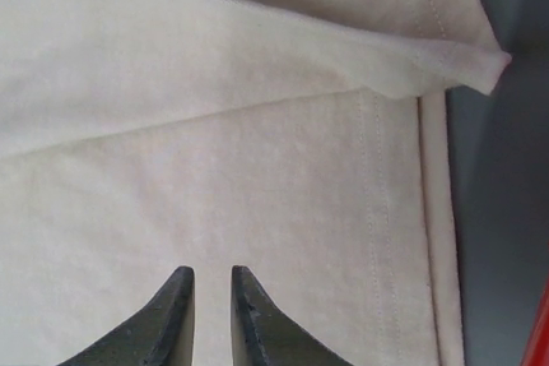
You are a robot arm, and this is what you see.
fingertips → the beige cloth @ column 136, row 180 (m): 0.114
